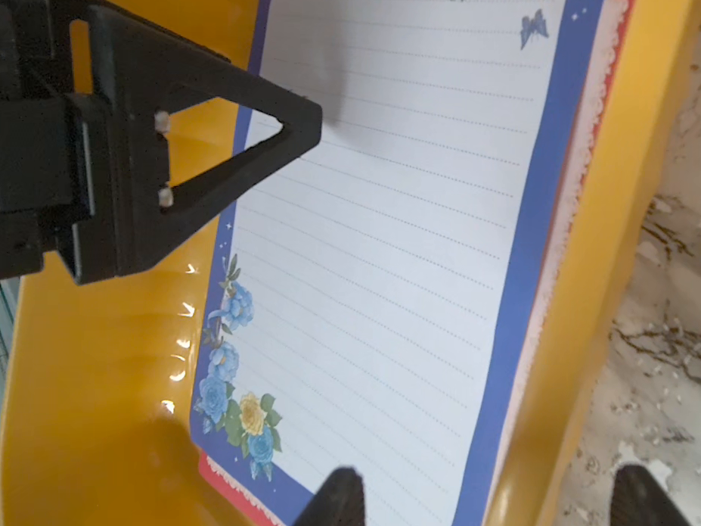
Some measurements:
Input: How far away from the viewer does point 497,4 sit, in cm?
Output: Around 14.7 cm.
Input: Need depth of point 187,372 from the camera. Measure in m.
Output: Looks like 0.298 m.
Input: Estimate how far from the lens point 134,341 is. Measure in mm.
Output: I'd say 293 mm.
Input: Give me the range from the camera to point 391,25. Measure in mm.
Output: Around 180 mm.
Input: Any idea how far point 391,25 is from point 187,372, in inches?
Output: Around 7.9 in, point to point.
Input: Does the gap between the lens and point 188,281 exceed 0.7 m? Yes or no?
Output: No.
